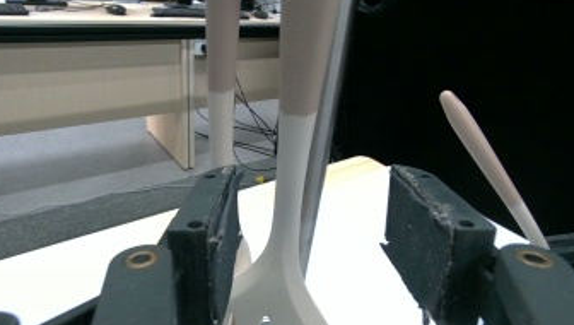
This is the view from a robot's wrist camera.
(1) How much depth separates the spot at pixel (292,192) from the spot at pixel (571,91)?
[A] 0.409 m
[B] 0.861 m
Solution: B
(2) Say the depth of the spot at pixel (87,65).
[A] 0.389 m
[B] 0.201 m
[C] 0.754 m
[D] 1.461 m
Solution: D
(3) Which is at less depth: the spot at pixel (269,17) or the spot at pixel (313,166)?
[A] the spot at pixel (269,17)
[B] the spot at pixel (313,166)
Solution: B
